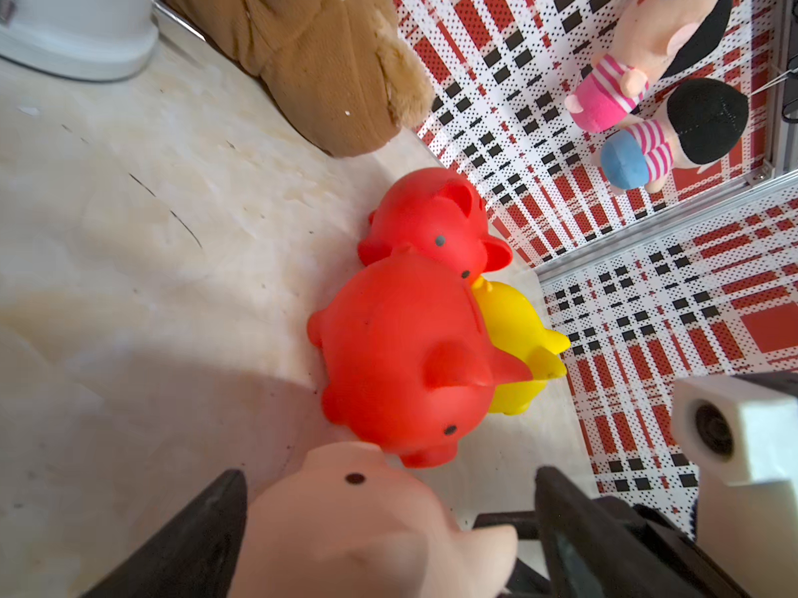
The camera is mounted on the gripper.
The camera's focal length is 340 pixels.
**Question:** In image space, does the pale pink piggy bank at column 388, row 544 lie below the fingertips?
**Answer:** Yes.

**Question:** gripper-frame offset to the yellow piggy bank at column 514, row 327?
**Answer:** You'd move 11.2 cm to the right, 7.0 cm down and 19.2 cm forward.

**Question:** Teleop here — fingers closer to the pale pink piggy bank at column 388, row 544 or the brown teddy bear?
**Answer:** Go with the pale pink piggy bank.

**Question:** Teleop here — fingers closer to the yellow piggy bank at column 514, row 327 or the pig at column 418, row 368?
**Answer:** Go with the pig.

